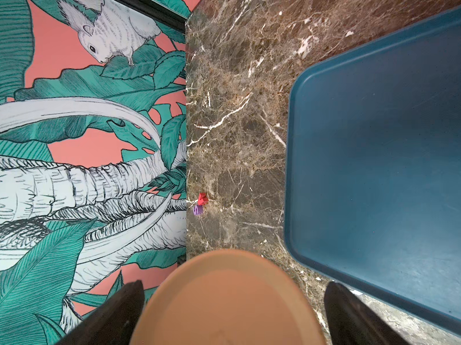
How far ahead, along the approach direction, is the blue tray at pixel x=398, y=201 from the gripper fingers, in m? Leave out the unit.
0.113

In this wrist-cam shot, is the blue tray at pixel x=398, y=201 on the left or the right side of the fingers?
right

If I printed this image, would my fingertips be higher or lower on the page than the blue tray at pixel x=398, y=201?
lower

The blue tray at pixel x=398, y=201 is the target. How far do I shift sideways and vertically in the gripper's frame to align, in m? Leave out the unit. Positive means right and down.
[0.175, 0.026]

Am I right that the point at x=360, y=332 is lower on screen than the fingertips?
yes

